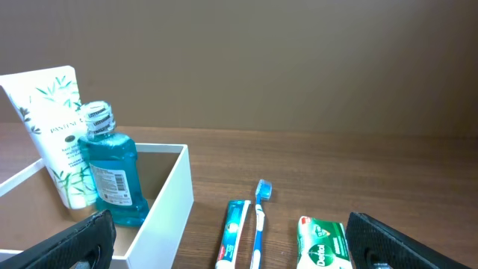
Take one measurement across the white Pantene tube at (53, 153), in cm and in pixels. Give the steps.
Physical size ≈ 17.9 cm
Edge pixels: (36, 71), (64, 205)
Size in pixels = √((64 − 36)² + (205 − 71)²) = 137 px
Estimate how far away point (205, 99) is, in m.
0.611
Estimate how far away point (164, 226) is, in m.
0.267
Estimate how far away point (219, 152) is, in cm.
53.3
